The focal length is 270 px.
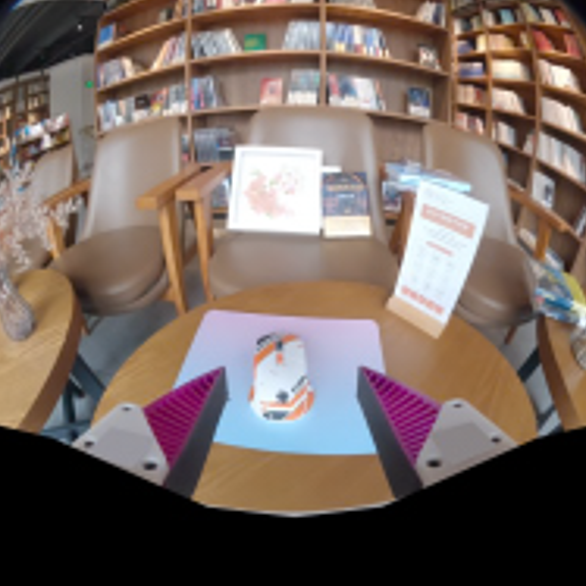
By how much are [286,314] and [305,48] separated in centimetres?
164.6

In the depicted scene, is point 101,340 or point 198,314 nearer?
point 198,314

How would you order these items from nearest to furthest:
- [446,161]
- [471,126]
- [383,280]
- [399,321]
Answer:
[399,321] < [383,280] < [446,161] < [471,126]

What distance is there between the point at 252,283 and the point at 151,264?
1.072 feet

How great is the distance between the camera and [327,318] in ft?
1.359

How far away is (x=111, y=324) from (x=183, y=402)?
124.1 centimetres

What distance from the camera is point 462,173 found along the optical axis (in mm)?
806

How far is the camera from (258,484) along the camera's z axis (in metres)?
0.225

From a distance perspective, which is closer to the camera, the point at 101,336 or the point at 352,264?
the point at 352,264

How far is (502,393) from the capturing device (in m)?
0.283

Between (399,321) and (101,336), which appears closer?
(399,321)

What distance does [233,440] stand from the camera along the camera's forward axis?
0.860ft

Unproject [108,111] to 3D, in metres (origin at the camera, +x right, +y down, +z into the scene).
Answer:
(-1.403, -1.311, 1.328)

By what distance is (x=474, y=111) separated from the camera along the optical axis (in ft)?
7.166

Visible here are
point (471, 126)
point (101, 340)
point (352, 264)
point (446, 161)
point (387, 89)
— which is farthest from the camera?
point (471, 126)

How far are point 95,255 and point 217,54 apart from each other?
140.6cm

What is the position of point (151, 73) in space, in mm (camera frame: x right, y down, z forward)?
(-964, -1436, 1185)

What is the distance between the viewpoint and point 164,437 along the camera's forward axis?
8.5 centimetres

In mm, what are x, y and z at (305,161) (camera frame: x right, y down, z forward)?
(41, -426, 821)

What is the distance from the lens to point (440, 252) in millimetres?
335

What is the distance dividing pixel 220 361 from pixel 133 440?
0.899ft

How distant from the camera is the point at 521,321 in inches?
22.82

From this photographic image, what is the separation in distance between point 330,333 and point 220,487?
10.03 inches
